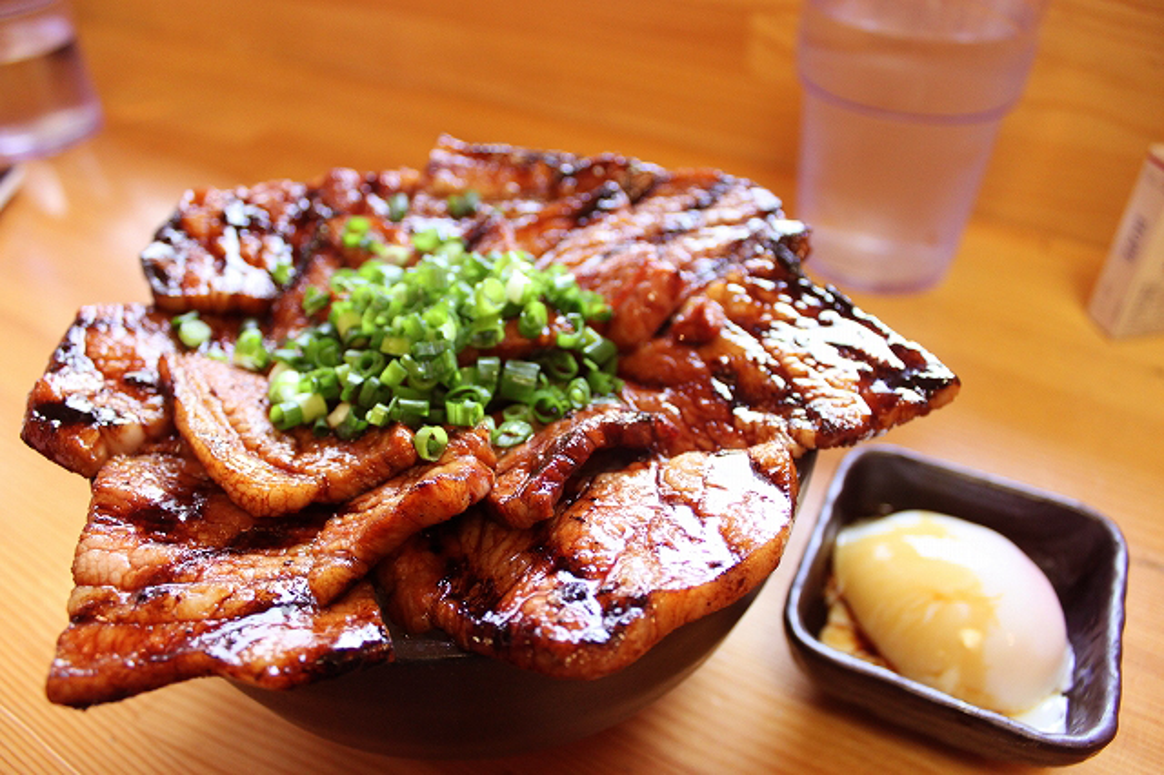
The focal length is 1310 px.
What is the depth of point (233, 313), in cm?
33.9
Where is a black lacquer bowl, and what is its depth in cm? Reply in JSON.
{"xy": [491, 694], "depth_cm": 26.0}
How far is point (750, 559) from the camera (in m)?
0.26
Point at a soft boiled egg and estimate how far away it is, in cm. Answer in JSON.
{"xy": [959, 612], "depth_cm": 31.5}
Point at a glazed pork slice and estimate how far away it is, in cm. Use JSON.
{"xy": [235, 577], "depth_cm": 26.1}
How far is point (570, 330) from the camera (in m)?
0.31
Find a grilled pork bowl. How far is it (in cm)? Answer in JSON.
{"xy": [451, 437], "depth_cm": 28.6}
